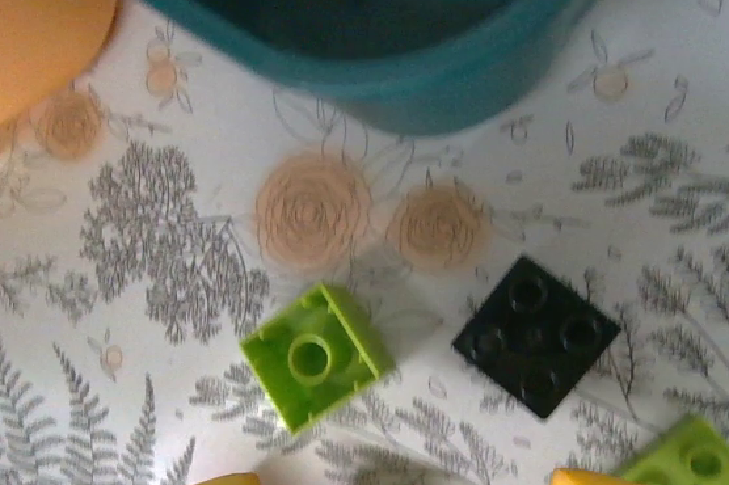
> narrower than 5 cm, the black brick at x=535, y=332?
Yes
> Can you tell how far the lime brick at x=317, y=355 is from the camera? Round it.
15 cm
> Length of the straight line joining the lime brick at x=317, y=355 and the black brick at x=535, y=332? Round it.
6 cm
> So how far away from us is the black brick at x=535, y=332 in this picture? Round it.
13 cm
